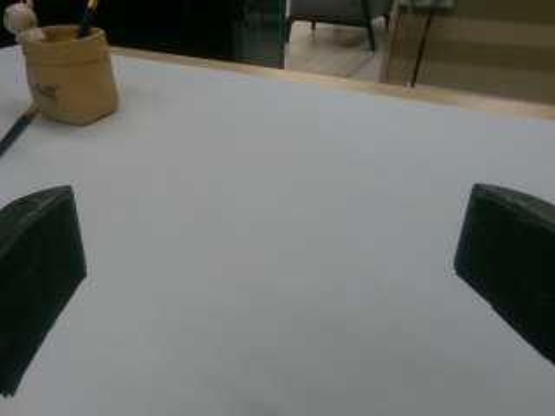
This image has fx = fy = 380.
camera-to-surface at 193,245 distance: 22.1 cm.
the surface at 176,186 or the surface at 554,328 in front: The surface at 554,328.
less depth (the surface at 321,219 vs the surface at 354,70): The surface at 321,219.
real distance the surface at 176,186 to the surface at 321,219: 10.8 cm.
